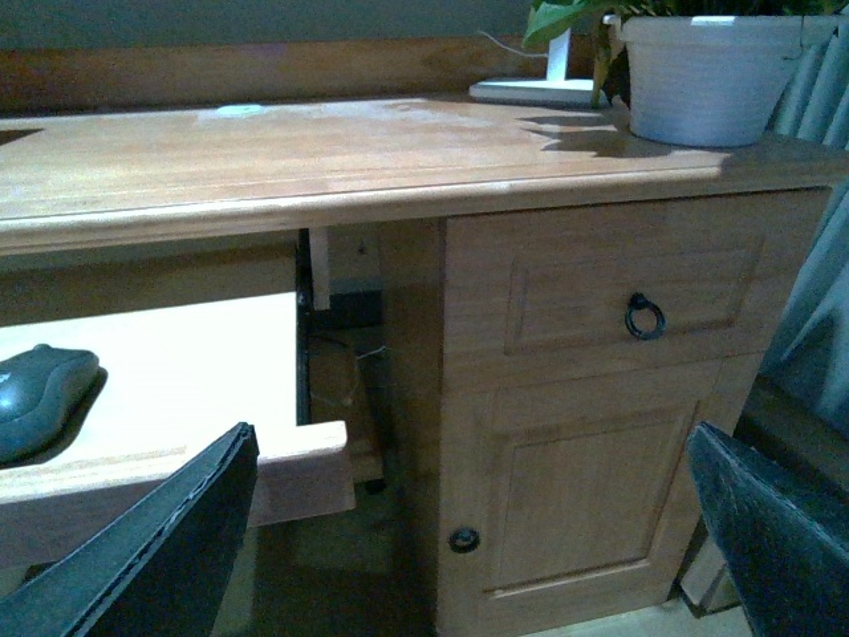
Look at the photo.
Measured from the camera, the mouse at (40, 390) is 262 mm away.
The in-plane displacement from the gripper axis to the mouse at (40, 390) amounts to 201 mm left and 90 mm down.
